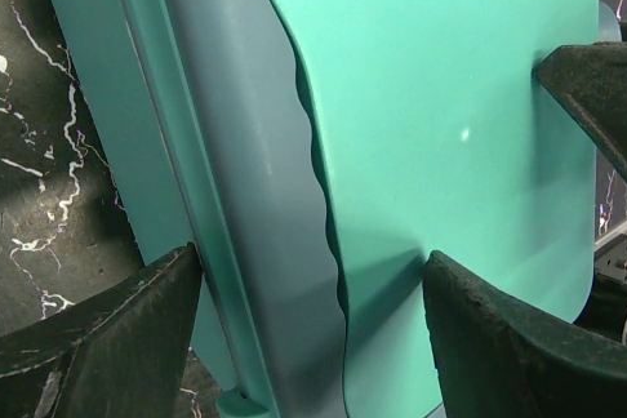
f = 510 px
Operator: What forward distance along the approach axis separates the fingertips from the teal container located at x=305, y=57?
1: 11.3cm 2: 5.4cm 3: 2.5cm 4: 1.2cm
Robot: 4
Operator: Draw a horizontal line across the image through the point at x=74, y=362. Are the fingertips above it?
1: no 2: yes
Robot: 2
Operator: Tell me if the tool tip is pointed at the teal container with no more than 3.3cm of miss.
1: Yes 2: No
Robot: 2
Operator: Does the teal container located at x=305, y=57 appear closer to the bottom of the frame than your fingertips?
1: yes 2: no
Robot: 2
